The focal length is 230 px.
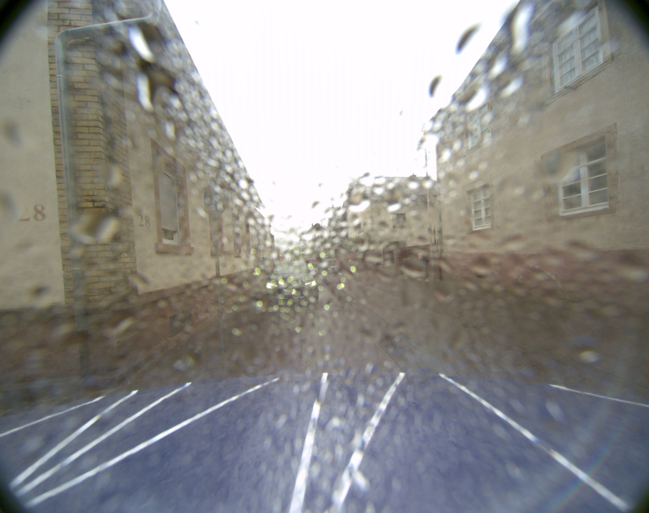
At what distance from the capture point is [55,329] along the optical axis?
274 cm

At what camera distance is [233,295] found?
358 inches

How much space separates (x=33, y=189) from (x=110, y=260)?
1.16 meters

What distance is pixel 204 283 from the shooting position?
6.24 m

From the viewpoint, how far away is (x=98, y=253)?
2879 millimetres

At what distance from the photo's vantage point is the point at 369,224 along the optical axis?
69.6ft

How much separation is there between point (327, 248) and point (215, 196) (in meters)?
43.2

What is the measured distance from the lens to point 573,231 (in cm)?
523

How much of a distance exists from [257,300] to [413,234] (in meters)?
16.8

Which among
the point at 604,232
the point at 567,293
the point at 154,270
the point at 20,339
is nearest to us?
the point at 20,339

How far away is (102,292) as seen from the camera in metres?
2.90

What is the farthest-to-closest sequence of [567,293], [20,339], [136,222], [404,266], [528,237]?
1. [404,266]
2. [528,237]
3. [567,293]
4. [136,222]
5. [20,339]

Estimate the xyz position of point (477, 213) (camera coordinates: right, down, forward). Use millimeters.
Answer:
(5537, -1660, 8318)

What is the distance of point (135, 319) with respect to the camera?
3479mm

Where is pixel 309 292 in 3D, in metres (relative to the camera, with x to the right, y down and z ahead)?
(-0.50, 1.05, 7.17)

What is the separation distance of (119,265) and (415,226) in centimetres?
2154

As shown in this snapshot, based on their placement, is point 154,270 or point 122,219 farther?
point 154,270

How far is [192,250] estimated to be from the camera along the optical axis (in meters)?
5.68

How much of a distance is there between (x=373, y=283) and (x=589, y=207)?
8.13 m

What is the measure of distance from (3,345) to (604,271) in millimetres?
9812

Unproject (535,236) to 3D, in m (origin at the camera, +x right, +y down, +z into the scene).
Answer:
(5.59, -0.60, 6.08)

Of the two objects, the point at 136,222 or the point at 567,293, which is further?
the point at 567,293

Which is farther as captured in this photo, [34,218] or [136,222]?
[136,222]
